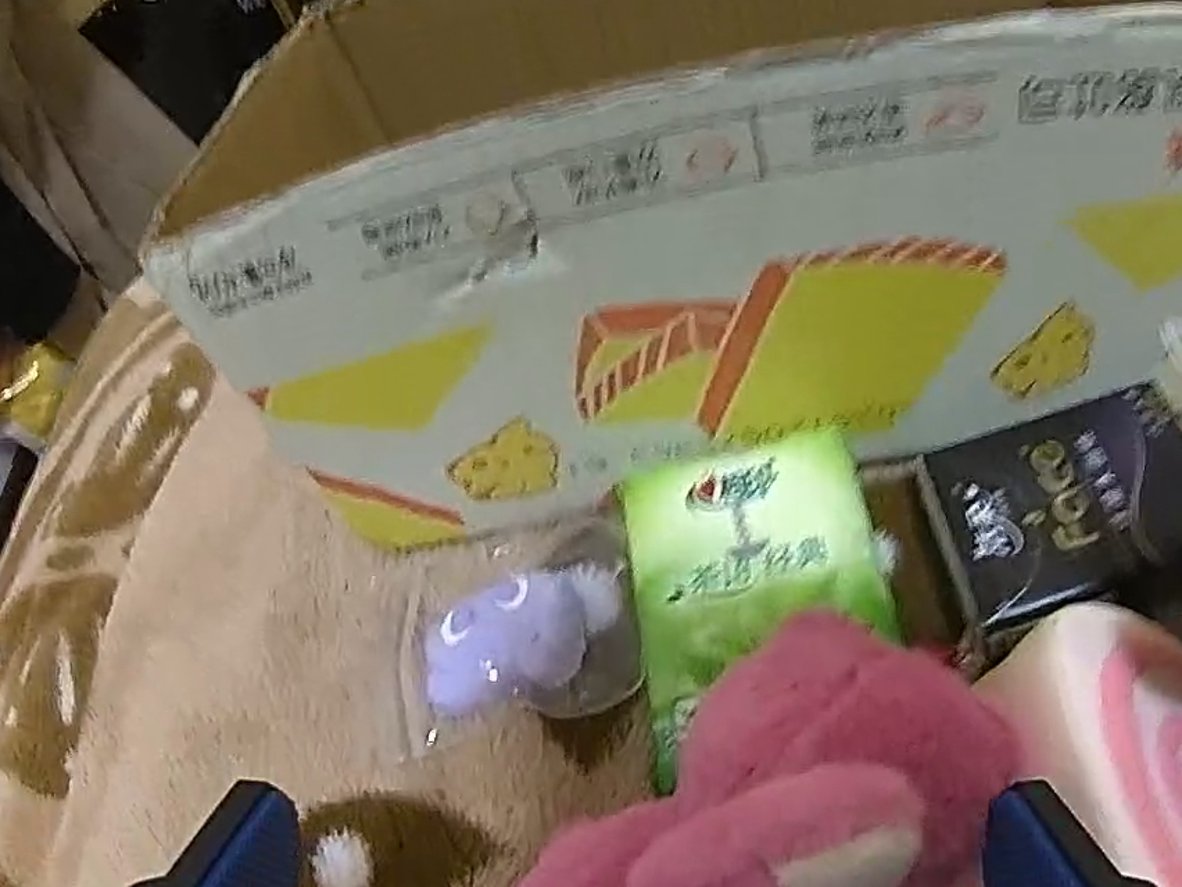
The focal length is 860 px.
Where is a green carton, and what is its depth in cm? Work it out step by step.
Location: (752, 547)
Edges: (639, 634), (891, 573)
Size in the image = √((891 − 639)² + (634 − 573)²) = 259 px
Real size ≈ 5.3 cm
Distance from the camera = focal length × real size / size in the image = 860 × 5.3 / 259 = 17.6 cm
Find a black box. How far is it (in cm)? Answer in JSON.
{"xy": [1056, 505], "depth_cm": 17.0}
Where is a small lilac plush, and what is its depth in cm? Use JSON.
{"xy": [504, 637], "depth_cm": 19.3}
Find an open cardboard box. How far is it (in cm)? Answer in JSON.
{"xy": [737, 268], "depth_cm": 15.9}
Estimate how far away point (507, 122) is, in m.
0.130
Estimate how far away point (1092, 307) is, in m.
0.167
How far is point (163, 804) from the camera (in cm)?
21.3
